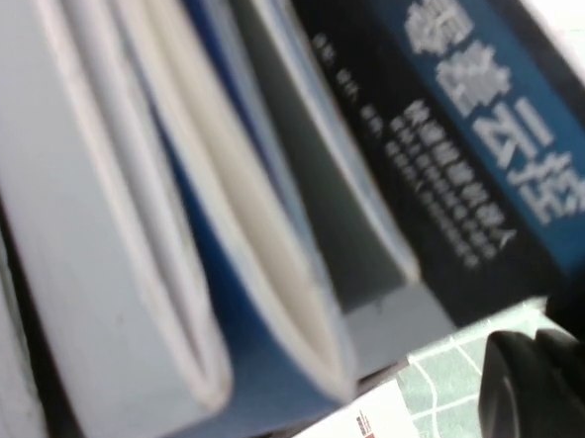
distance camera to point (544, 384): 9.1 cm
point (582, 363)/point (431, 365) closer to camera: Point (582, 363)
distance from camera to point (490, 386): 11.1 cm
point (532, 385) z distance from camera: 9.1 cm
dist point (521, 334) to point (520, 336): 0.1 cm
